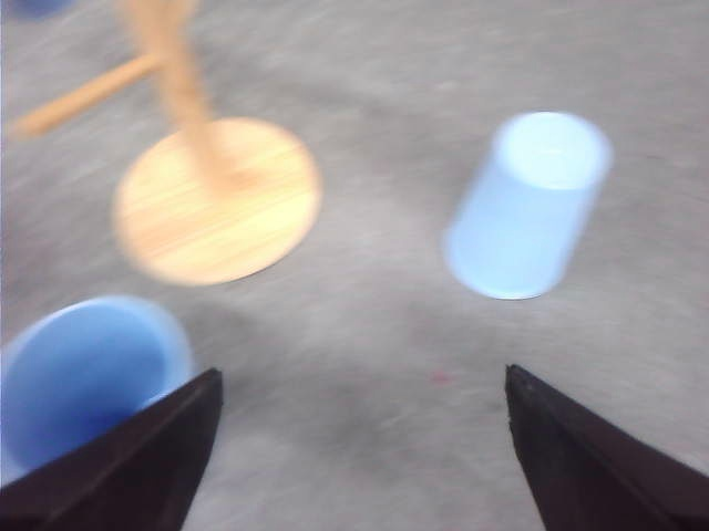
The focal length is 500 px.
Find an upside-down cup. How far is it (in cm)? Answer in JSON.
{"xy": [531, 205], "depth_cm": 27.6}
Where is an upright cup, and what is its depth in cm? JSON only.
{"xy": [82, 372], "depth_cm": 26.3}
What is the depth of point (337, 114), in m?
0.440
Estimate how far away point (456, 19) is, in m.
0.502
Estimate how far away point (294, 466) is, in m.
0.299
